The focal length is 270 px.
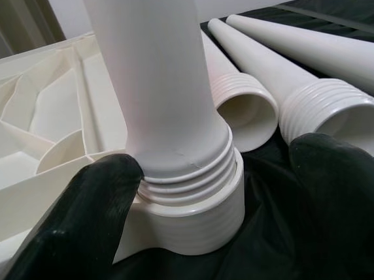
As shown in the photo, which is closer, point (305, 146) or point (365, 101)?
point (305, 146)

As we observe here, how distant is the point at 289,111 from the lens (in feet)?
0.49

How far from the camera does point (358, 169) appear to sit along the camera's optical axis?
65mm

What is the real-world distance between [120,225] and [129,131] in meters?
0.03

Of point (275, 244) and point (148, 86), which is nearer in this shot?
point (148, 86)

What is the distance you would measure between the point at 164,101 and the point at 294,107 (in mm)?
90

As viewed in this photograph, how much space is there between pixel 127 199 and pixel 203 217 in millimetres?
32

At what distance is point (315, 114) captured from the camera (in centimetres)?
13.1

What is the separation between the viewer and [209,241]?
0.363ft

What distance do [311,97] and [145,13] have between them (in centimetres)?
10.5

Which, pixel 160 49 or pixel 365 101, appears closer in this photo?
pixel 160 49

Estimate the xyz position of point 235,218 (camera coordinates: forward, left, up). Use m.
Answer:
(0.113, -0.021, -0.034)

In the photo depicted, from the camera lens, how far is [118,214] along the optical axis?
0.08m

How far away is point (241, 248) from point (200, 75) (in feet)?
0.25

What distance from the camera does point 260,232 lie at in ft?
0.40

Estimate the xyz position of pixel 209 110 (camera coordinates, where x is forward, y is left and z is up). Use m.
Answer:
(0.096, -0.008, 0.011)

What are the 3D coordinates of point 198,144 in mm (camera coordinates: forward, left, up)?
(96, -4, -2)

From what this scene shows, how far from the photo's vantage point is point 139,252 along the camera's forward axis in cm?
12.3

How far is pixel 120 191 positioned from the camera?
0.265 feet

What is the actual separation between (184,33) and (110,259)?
0.225 ft

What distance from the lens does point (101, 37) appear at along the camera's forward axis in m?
0.08
